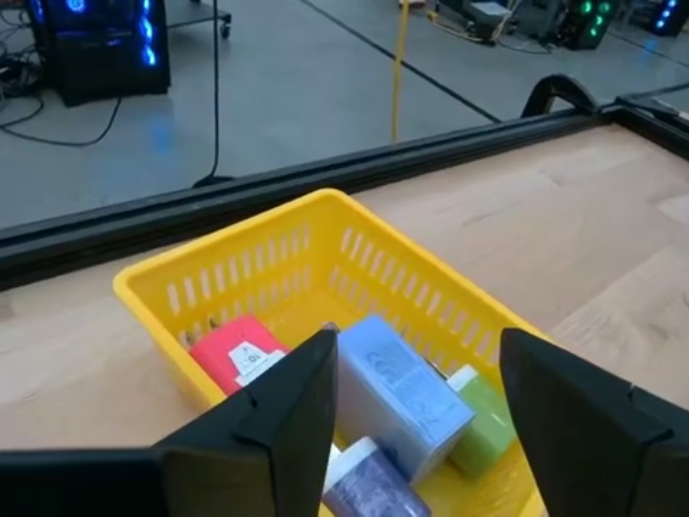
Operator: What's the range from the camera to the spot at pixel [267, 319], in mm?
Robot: 237 millimetres
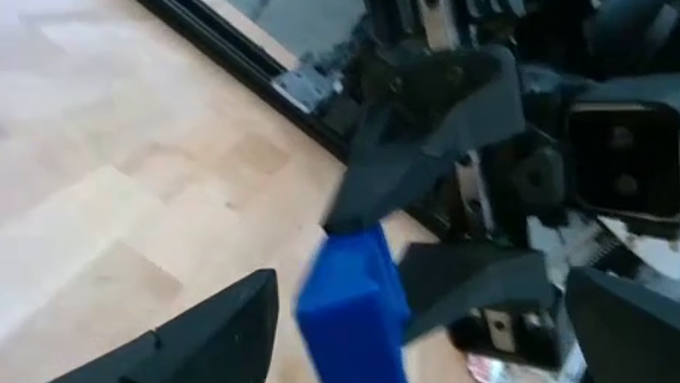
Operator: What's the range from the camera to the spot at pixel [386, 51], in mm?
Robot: 188 millimetres
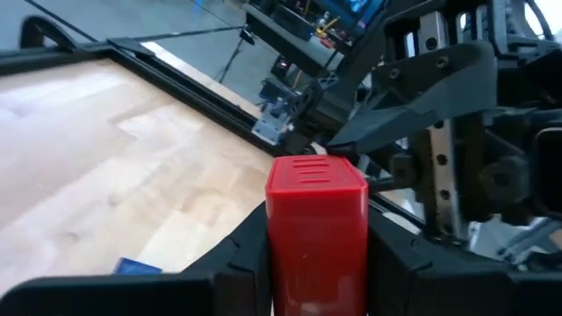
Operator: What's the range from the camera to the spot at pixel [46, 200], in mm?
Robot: 248 millimetres
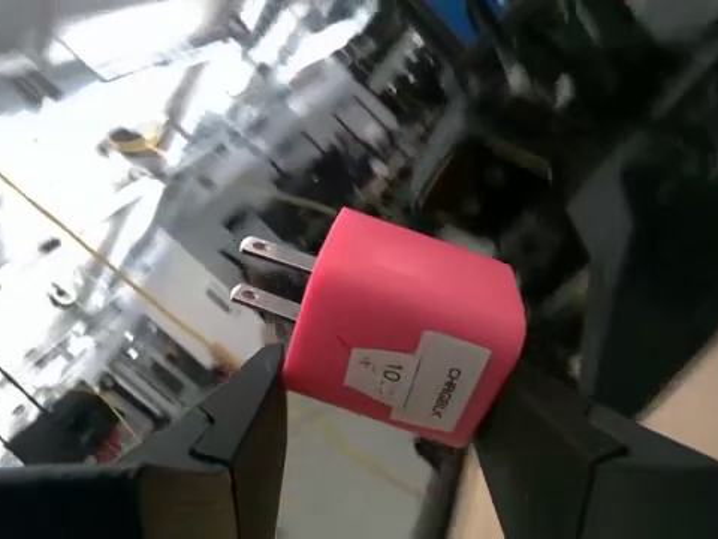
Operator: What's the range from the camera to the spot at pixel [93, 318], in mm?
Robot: 3139 millimetres
